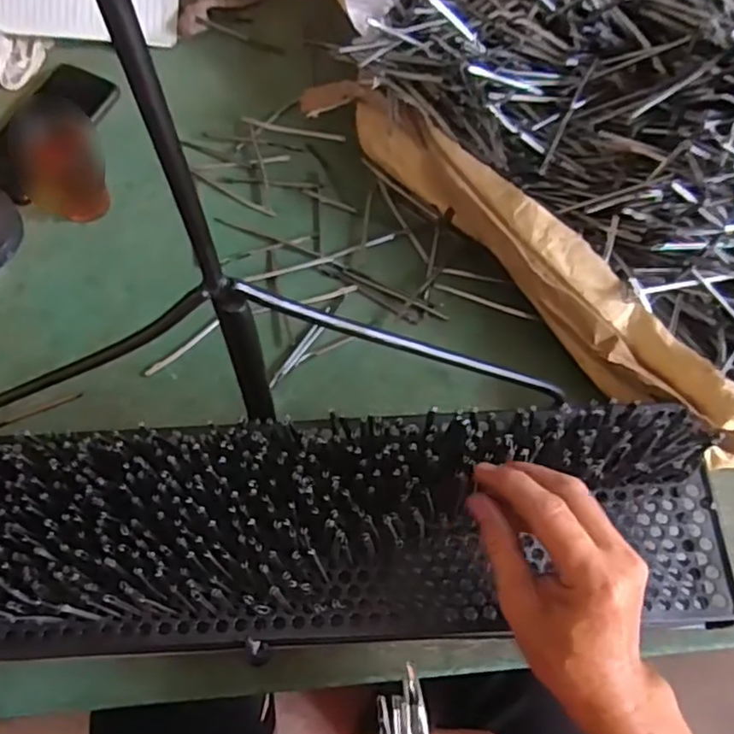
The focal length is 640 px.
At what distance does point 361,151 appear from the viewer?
0.646 m

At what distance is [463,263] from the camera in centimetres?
59.5

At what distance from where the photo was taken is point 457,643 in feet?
1.454

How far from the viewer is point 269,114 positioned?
66.9 centimetres

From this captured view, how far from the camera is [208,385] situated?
535mm

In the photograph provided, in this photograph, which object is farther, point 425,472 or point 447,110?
point 447,110

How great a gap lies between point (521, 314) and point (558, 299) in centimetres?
5.3

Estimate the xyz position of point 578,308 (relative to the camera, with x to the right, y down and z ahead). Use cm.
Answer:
(15.8, -4.0, 51.4)

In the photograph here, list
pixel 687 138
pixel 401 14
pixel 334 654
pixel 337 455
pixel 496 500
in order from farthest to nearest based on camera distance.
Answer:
pixel 401 14 → pixel 687 138 → pixel 334 654 → pixel 337 455 → pixel 496 500

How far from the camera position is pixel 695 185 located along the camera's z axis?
0.503 meters

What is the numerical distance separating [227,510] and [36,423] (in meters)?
0.251

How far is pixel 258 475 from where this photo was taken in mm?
370

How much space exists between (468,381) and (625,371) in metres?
0.117

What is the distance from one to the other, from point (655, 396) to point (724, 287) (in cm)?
12.1

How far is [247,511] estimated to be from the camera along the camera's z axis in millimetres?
358

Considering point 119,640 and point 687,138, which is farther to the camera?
point 687,138

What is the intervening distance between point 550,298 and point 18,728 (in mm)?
1029

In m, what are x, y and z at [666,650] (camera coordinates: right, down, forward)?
(0.208, 0.202, 0.449)

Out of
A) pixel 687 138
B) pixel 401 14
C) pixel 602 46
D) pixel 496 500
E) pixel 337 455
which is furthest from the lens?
pixel 401 14

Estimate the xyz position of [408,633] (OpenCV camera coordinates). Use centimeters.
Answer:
(2.3, 16.3, 37.3)

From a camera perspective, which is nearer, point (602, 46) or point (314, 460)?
point (314, 460)

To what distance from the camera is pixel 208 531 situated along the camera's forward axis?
35.1 centimetres

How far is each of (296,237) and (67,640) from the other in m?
0.394
